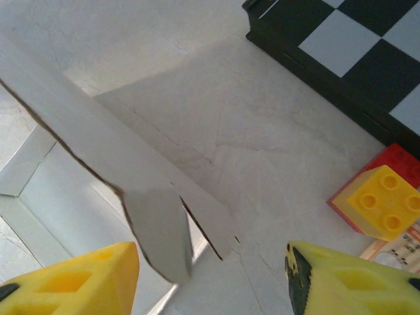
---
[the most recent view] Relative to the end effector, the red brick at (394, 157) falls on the right.
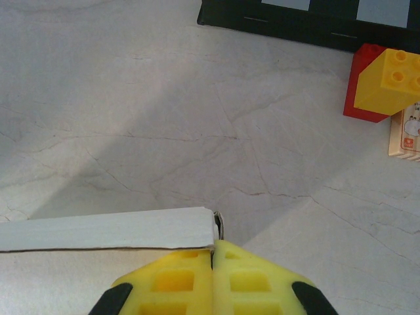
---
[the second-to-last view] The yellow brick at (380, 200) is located 4.4 inches from the end effector's fingertips.
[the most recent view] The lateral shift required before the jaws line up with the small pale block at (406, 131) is 6.6 inches to the right.
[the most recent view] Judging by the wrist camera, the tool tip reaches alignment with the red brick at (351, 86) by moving up.
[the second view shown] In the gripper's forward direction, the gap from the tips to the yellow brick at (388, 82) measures 4.7 inches.
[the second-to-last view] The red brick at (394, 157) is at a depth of 7.1 inches.
